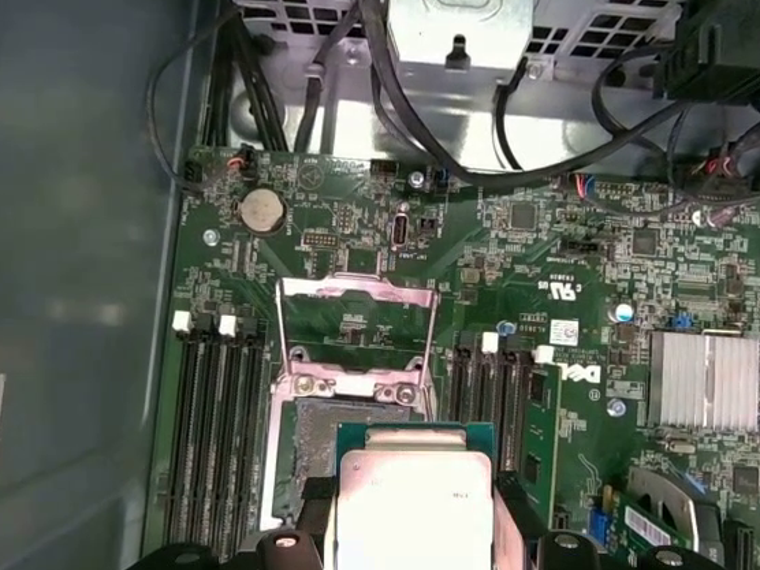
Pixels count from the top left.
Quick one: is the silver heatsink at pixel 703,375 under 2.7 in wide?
Yes.

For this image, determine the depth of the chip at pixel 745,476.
9.6 in.

